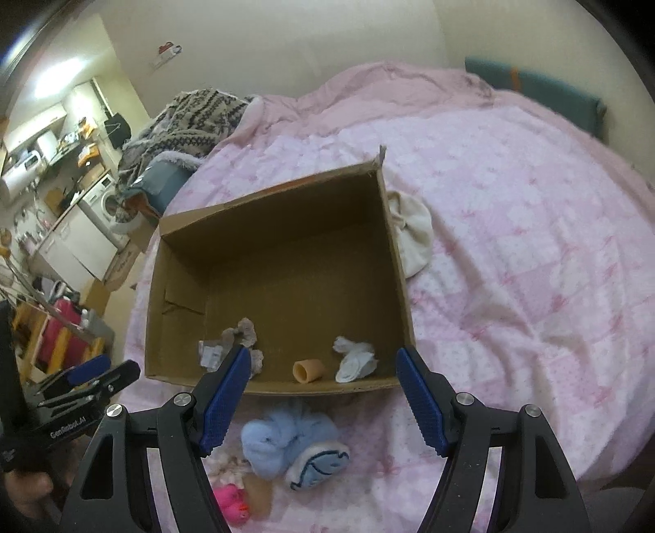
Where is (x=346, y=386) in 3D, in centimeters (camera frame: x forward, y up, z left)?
(17.5, -7.5, -1.6)

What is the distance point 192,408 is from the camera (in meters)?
0.070

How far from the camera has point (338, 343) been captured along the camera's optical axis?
0.865 ft

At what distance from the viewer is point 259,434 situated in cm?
17.8

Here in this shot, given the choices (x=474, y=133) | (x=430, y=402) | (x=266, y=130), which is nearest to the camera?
(x=430, y=402)

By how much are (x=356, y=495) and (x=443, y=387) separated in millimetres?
174

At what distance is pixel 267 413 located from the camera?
0.204 meters

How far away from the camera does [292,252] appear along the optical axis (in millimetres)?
331

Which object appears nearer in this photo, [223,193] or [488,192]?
[488,192]

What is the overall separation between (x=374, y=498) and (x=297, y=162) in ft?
2.427

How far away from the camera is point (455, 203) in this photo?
0.356m

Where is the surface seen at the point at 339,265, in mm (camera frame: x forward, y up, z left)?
(306, 24, -17)

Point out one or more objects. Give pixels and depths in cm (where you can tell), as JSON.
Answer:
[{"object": "beige scrunchie", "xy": [245, 328], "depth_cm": 30.4}, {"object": "open cardboard box", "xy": [278, 192], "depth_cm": 23.4}, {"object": "pink toy", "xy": [231, 502]}, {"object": "light blue plush", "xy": [286, 445], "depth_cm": 19.1}, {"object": "clear plastic packet", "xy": [211, 353]}, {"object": "white sock", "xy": [354, 361], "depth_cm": 21.0}]

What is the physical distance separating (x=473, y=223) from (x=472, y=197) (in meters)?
0.070

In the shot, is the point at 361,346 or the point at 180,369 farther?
the point at 180,369

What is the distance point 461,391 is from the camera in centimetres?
20.1

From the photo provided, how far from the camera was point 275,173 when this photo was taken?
0.632 meters

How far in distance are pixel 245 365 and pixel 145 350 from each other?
219 millimetres
